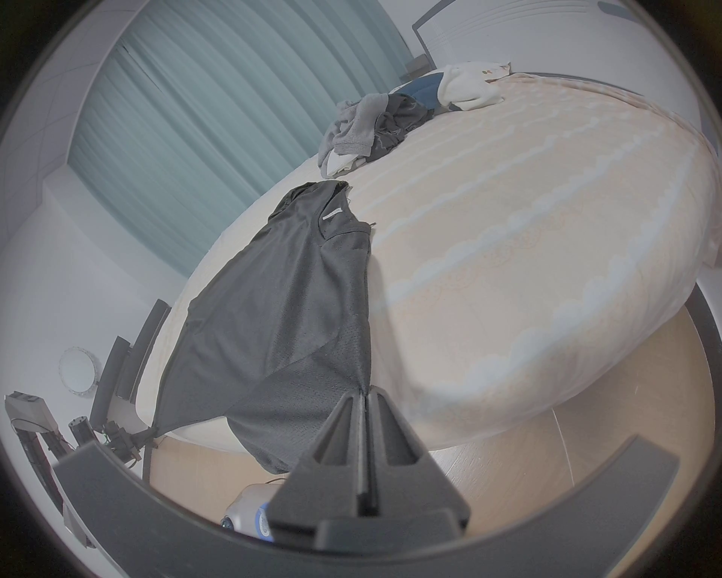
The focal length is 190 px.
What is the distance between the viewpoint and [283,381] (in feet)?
0.44

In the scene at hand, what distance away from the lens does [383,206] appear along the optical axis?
9.03 inches

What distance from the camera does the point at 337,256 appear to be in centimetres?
17.5

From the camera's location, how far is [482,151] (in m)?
0.19

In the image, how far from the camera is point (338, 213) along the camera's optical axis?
0.27 meters

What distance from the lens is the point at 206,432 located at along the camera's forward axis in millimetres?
181

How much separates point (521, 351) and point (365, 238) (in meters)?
0.15

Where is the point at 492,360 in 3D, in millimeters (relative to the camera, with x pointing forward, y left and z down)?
(87, -70, 38)

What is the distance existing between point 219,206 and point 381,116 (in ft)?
6.22

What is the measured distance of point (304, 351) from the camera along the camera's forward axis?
150 millimetres

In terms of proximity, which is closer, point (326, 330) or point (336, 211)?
point (326, 330)

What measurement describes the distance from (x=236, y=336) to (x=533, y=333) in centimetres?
29.8

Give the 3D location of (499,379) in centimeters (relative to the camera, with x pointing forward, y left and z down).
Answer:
(8.3, -7.3, 4.8)

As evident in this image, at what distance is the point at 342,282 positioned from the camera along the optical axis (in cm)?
15.4

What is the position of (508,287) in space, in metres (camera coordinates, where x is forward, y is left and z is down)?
(0.100, -0.089, -0.001)

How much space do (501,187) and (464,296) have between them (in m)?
0.12

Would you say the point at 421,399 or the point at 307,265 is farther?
the point at 307,265

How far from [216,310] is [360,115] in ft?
1.59

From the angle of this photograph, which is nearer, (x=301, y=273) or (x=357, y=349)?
(x=357, y=349)

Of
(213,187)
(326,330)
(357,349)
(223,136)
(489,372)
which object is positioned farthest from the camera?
(213,187)

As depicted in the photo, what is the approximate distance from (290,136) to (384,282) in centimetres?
171.4

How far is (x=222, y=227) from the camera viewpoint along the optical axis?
1711mm

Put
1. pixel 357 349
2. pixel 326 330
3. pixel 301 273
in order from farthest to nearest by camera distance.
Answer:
pixel 301 273 → pixel 326 330 → pixel 357 349
